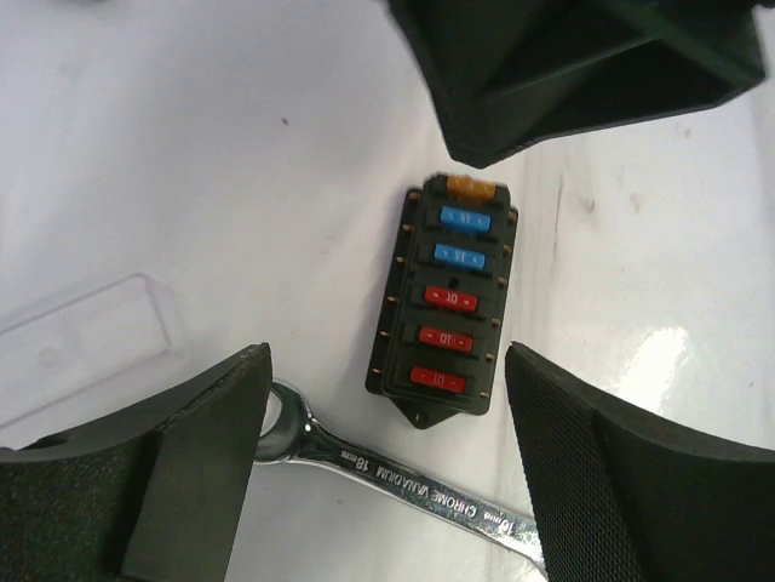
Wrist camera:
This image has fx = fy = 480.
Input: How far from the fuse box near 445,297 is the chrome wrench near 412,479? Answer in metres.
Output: 0.076
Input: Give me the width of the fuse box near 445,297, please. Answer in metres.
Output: 0.050
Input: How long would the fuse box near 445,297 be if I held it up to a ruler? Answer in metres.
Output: 0.104
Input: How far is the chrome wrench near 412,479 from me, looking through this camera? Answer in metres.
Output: 0.192
